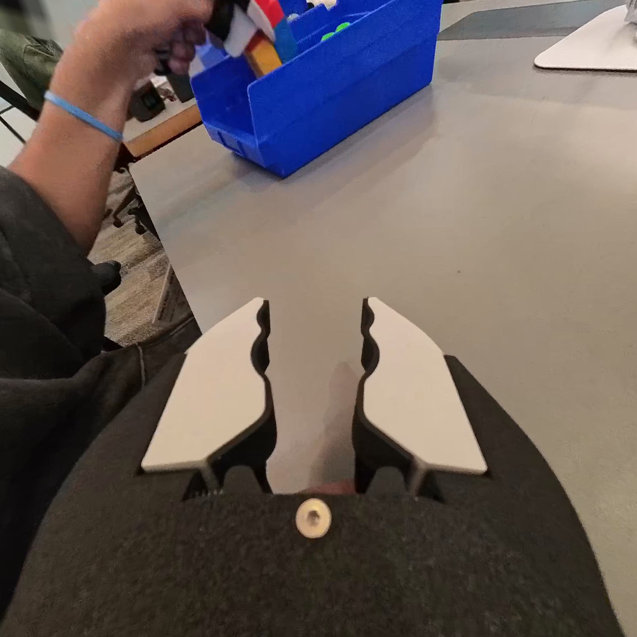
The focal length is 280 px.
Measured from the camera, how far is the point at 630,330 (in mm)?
153

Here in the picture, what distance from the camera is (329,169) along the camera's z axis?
35.2 cm

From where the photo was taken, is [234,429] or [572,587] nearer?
[572,587]

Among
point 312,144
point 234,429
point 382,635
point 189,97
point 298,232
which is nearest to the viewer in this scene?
point 382,635

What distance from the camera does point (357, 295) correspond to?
22.2 centimetres

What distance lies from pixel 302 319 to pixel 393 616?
19.1 cm

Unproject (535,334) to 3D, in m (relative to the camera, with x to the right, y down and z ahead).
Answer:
(0.126, 0.009, 0.166)

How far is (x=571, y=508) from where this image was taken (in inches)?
2.14

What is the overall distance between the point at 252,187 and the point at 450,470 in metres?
0.403

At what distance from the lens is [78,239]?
33.9 cm

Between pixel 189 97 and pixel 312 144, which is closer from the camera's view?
pixel 312 144

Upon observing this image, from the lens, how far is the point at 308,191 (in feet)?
1.101

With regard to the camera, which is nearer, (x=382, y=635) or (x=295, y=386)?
(x=382, y=635)

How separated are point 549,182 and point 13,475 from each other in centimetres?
44.9

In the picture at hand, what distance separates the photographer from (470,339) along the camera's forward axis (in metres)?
0.175

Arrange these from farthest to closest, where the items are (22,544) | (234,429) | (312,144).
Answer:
(312,144) → (22,544) → (234,429)

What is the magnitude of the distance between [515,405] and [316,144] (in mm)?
360

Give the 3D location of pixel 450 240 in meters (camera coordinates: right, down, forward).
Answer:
(0.105, -0.062, 0.228)

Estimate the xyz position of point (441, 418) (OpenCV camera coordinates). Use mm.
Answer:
(31, 25, 71)

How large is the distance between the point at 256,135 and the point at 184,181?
21.4 centimetres

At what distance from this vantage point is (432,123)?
0.344 metres

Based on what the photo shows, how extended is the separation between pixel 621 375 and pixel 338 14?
2.034 feet

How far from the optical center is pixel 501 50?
406 millimetres
